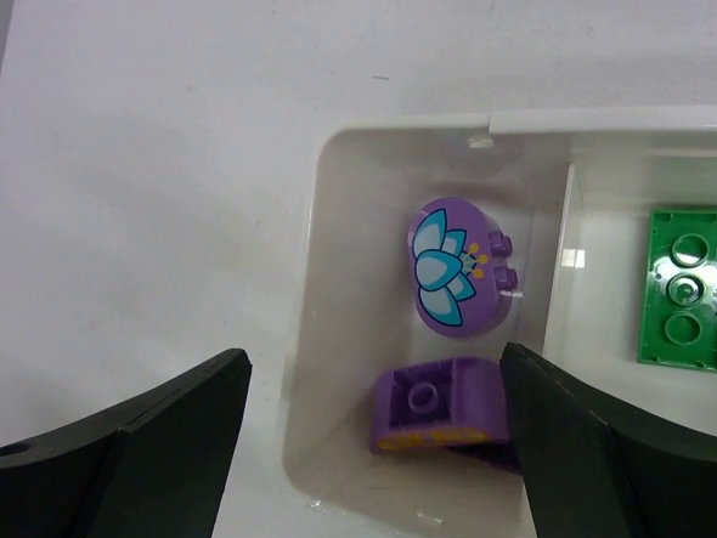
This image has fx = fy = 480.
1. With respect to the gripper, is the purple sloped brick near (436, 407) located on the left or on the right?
Right.
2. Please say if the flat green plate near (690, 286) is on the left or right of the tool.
Right.
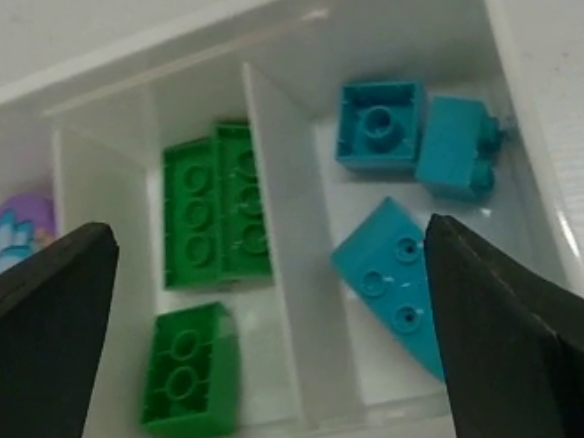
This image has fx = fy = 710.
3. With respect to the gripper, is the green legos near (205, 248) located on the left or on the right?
Left.
